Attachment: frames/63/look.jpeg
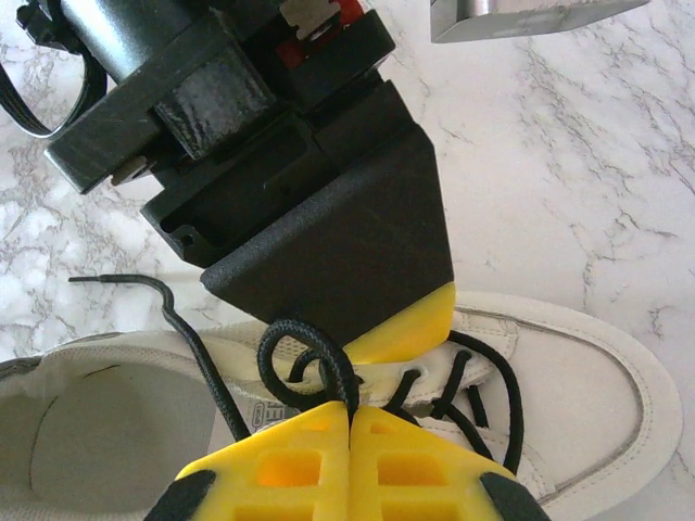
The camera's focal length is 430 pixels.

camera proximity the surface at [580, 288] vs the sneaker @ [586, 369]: sneaker @ [586, 369]
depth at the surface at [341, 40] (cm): 8.3
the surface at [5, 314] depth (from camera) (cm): 21.6
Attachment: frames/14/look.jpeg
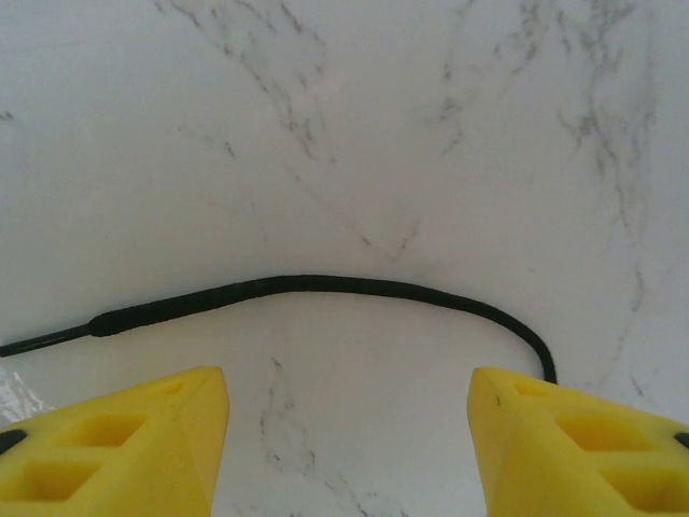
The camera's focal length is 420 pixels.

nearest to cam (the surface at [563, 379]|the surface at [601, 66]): surface at [601, 66]
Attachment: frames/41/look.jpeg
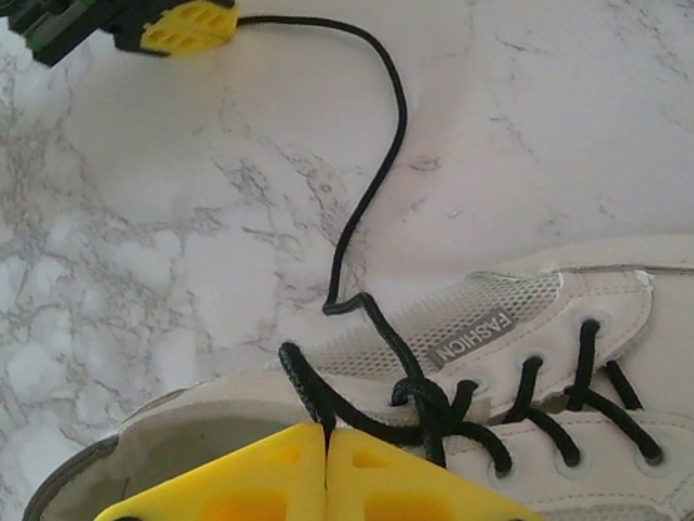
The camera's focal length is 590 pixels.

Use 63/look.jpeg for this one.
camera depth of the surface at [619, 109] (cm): 25.9
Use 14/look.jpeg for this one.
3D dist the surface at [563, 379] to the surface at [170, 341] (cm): 12.8
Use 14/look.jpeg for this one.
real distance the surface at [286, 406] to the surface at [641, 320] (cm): 13.2
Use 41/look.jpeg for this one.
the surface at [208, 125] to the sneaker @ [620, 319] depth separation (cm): 12.8
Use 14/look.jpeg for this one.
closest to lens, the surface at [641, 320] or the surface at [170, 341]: surface at [170, 341]
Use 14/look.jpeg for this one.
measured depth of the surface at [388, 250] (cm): 11.0
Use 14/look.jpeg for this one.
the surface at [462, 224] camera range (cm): 11.6
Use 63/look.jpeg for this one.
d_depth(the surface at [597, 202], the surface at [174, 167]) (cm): 14.0
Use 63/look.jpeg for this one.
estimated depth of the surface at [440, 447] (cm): 7.2
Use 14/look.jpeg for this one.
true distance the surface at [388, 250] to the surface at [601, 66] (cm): 8.4
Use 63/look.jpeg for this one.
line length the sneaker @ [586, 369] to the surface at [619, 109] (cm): 17.5
